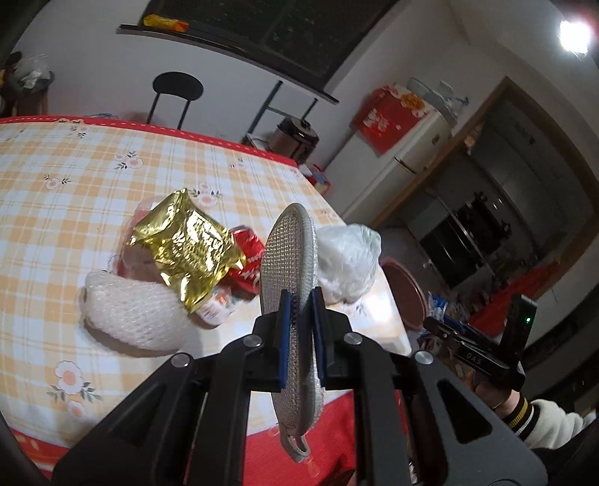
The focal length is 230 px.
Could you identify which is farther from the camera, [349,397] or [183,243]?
[349,397]

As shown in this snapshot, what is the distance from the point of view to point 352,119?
5.843 feet

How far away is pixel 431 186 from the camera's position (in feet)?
9.210

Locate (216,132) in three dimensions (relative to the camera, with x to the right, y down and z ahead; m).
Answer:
(-0.547, -0.706, 1.336)

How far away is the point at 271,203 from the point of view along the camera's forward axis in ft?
1.666

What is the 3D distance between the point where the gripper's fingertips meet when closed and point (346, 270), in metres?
0.261

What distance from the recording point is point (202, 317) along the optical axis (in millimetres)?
249

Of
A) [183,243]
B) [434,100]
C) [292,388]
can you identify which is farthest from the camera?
[434,100]

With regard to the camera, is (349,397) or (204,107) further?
(204,107)

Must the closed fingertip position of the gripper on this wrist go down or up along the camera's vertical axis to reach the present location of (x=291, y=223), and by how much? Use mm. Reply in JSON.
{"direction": "up", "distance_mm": 44}

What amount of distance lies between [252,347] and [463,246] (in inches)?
138.43

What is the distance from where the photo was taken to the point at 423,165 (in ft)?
5.544

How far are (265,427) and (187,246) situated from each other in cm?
23.5

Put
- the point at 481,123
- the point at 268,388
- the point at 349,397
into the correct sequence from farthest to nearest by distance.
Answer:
the point at 481,123 → the point at 349,397 → the point at 268,388

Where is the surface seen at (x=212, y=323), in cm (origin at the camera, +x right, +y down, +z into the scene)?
(-10.7, 10.2, 25.5)

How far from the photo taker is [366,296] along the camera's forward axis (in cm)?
45.3

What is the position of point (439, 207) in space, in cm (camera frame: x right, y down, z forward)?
(204.7, -47.2, 292.0)

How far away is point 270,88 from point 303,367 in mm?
1549

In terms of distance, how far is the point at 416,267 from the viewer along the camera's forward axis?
107.54 inches

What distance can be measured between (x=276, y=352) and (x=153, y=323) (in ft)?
0.586

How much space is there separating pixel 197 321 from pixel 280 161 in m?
0.546

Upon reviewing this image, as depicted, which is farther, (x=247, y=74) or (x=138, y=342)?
(x=247, y=74)

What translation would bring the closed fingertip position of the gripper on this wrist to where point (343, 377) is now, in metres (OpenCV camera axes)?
(0.015, 0.011, -0.065)

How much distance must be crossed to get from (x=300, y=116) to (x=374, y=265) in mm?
1470

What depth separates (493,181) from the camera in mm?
2479

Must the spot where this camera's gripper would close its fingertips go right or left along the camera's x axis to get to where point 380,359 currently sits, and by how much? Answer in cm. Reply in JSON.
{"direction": "right", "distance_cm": 2.8}

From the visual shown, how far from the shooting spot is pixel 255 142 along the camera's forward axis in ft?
4.571
